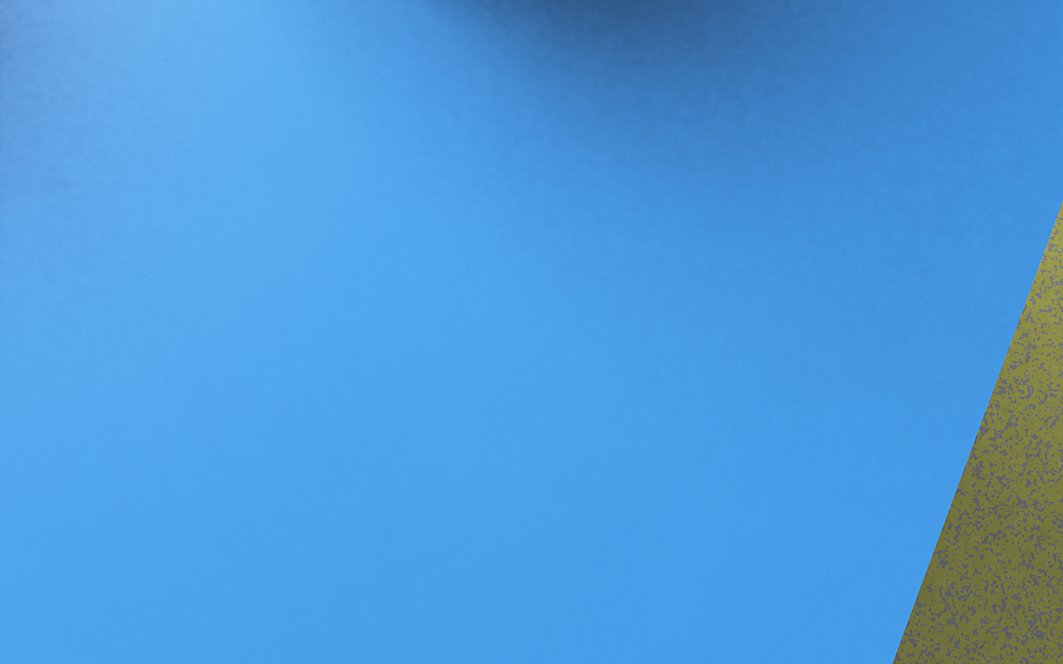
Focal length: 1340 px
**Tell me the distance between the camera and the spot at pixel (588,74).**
22.3 centimeters

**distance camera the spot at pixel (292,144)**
22.3 centimeters

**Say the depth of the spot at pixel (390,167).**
22.2 centimeters

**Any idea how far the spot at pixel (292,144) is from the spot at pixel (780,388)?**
9.0 centimeters

